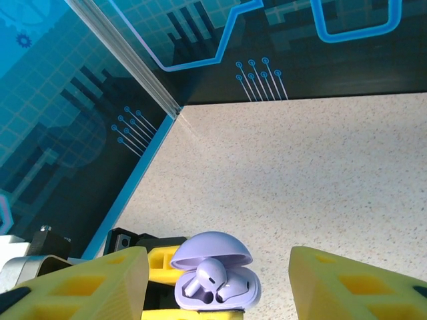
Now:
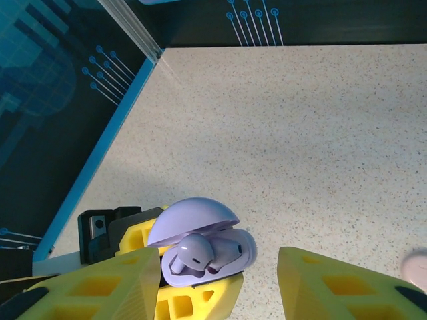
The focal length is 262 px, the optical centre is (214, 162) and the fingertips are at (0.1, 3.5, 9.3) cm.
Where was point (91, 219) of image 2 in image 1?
[119, 236]
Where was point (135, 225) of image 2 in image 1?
[159, 247]
